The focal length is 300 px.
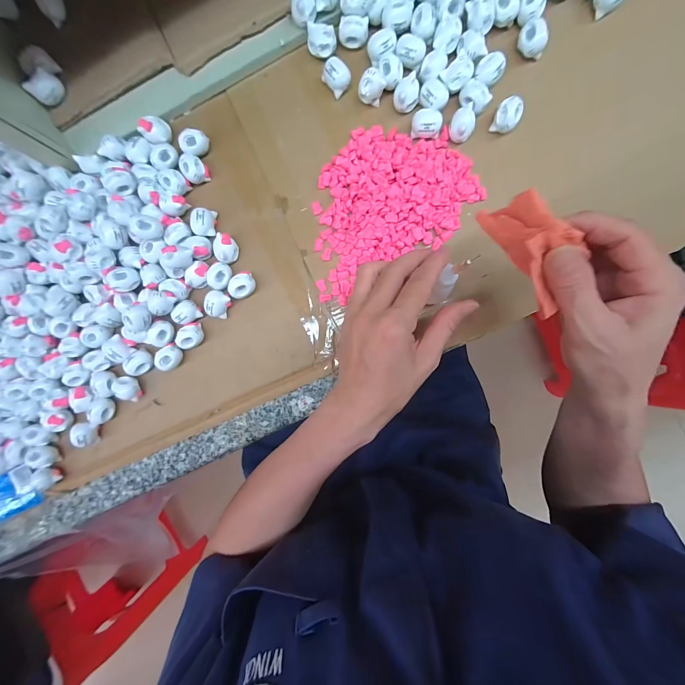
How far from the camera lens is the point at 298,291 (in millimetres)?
294

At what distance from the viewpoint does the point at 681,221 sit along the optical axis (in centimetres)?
28.4

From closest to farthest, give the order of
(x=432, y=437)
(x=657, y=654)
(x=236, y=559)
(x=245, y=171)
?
(x=657, y=654)
(x=236, y=559)
(x=245, y=171)
(x=432, y=437)

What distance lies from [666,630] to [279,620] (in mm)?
216

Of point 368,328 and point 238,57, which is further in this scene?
point 238,57

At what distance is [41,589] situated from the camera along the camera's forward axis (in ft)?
1.94

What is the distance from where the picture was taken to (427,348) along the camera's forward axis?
219mm

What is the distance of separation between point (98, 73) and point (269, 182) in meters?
0.18

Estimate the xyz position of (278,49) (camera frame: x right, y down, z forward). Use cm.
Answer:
(-5.9, -27.0, 27.6)

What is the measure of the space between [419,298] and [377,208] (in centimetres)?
11.5

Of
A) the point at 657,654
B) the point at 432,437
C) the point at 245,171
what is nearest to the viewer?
the point at 657,654

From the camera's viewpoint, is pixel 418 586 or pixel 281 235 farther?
pixel 281 235

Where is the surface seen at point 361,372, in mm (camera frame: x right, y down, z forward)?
(13, 22, 213)

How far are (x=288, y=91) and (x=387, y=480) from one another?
398mm

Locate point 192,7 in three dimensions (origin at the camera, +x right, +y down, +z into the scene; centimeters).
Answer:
(-13.6, -30.2, 27.0)

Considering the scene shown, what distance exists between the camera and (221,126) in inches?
11.45

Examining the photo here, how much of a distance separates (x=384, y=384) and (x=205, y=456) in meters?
0.22

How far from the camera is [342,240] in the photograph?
0.927ft

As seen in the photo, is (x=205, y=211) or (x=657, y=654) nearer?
(x=657, y=654)

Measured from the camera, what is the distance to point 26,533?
1.063 feet

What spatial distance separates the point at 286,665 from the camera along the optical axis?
163 mm

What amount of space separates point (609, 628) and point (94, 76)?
22.09 inches

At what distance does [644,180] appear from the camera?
0.30 metres
